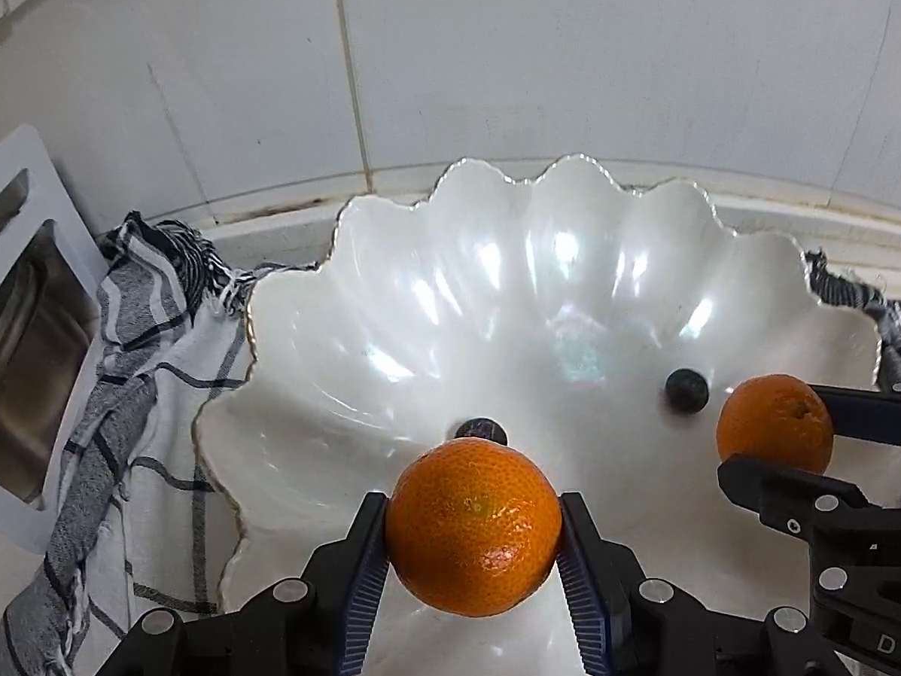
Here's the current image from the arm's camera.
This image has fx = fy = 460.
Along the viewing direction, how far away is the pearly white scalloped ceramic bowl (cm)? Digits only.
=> 21
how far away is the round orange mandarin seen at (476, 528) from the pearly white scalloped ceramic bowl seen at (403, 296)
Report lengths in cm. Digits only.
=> 14
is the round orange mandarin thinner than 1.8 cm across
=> No.
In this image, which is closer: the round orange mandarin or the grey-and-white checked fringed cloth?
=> round orange mandarin
